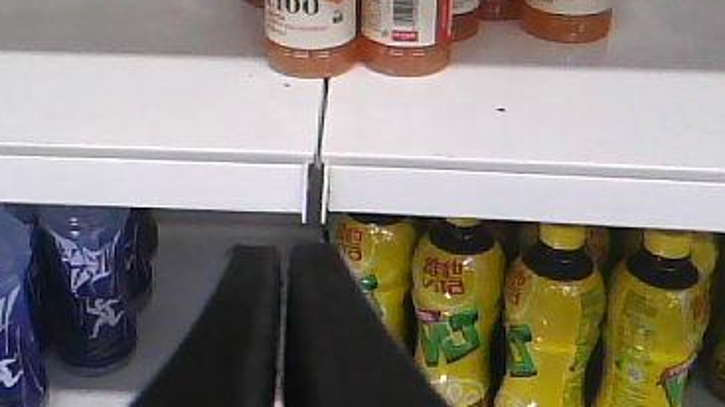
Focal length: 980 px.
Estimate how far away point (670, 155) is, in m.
0.562
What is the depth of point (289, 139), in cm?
58.6
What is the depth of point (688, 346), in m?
0.659
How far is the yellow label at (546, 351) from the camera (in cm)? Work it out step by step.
Real span: about 5.6 cm
Edges: (506, 345), (588, 358)
Span in pixels = sqrt((588 - 506)^2 + (358 - 345)^2) = 83 px
Distance = focal length * real span / span in pixels = 980 * 5.6 / 83 = 66.1 cm
